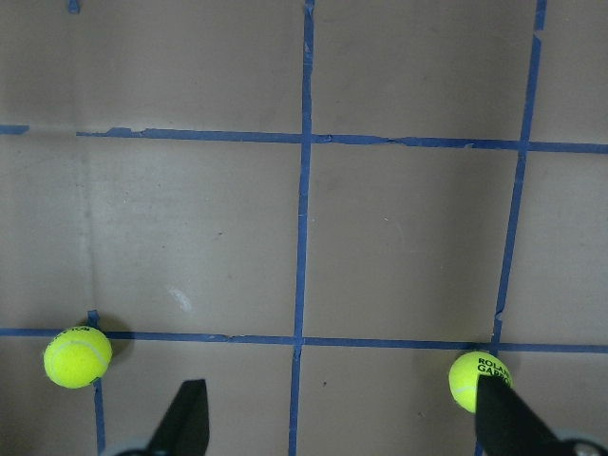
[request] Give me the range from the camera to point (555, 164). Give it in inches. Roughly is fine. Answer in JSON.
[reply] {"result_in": 19}
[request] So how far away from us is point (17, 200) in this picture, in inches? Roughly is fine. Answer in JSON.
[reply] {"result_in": 19}
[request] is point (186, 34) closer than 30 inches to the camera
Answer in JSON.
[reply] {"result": true}
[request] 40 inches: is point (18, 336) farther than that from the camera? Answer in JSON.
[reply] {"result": false}
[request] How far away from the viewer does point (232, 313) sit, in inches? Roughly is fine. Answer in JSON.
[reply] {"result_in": 20}
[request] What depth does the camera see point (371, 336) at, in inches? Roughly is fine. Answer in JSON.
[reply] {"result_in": 21}
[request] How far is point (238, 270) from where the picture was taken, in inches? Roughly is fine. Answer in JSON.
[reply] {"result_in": 20}
